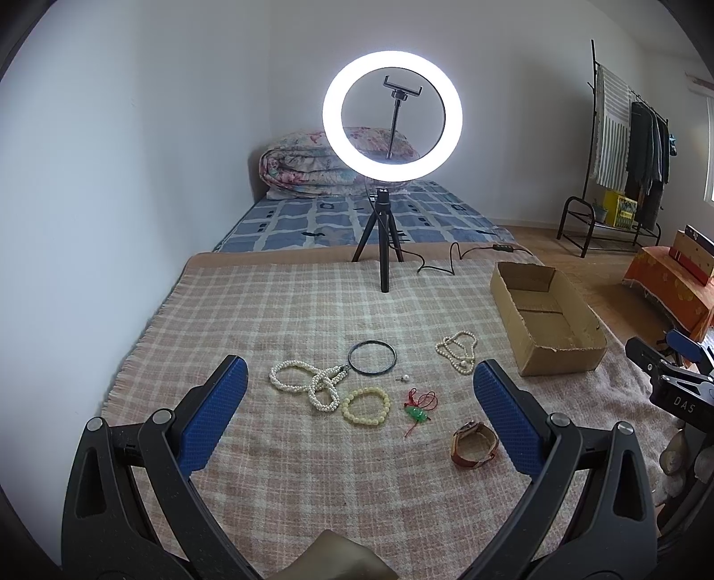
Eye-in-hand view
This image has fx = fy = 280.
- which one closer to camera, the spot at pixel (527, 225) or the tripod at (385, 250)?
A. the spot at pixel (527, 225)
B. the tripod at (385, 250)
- B
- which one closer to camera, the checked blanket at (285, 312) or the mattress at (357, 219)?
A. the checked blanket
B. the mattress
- A
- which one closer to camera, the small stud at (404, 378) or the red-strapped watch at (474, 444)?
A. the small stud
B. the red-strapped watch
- B
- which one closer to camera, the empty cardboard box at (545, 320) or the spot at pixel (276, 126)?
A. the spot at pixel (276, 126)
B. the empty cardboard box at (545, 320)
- B
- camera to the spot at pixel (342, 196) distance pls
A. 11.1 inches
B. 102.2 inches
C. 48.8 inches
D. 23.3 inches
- C
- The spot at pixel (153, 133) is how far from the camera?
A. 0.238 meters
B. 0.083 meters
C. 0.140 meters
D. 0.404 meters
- D
